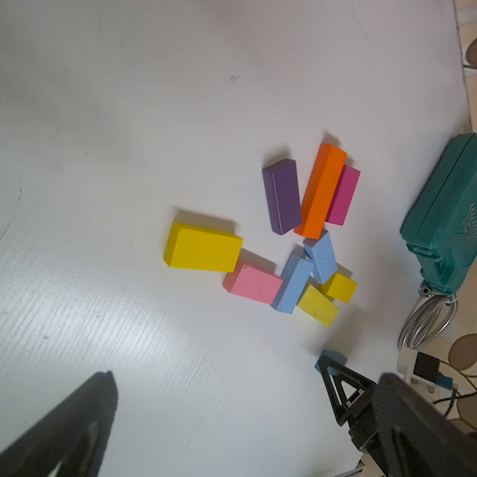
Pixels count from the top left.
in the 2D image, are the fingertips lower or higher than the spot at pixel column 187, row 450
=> In the 2D image, the fingertips appear higher than the spot at pixel column 187, row 450.
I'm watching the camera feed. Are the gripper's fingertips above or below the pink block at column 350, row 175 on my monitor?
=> In the photo, the gripper's fingertips are below the pink block at column 350, row 175.
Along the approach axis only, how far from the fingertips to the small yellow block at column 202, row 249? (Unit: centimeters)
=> 12 centimeters.
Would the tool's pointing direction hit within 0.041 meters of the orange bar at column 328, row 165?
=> no
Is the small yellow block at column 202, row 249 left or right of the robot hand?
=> The answer is left.
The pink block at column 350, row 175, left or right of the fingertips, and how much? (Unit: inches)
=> 4 inches right, more or less.
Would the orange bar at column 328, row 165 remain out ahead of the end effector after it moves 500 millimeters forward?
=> no
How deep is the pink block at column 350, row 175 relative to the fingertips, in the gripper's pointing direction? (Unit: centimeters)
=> Close to 22 centimeters.
